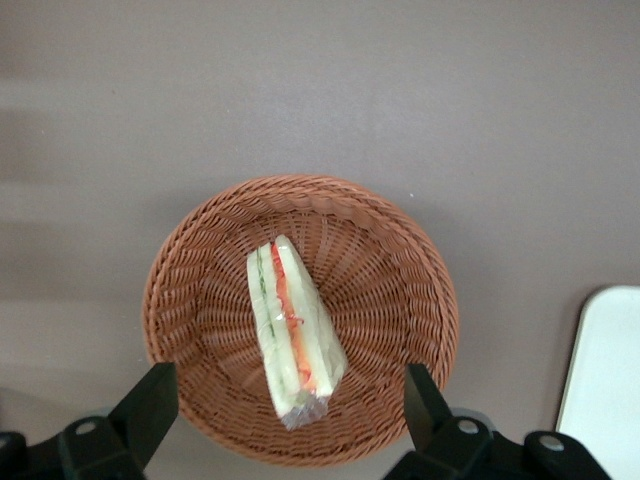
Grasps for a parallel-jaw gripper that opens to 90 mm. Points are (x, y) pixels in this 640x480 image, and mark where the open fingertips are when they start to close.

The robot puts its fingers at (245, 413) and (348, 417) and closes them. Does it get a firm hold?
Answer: No

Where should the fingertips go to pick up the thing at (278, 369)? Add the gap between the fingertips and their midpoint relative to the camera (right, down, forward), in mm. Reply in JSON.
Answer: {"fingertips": [[249, 376], [341, 332]], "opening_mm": 86, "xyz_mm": [-23, 89, 315]}

